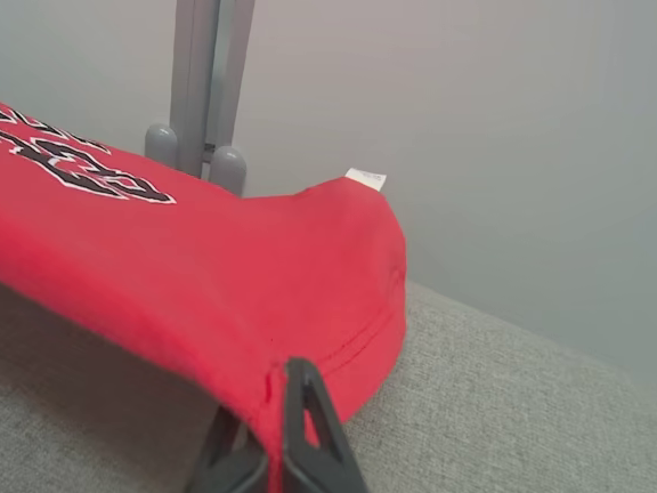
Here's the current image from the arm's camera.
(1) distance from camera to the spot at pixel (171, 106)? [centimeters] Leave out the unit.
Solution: 59
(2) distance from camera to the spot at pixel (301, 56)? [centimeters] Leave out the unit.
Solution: 53
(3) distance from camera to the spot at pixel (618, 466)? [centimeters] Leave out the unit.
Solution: 23
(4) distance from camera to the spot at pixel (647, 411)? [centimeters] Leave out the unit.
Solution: 27
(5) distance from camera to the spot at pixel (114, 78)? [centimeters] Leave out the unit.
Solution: 59
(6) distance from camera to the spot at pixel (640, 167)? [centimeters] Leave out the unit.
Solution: 48
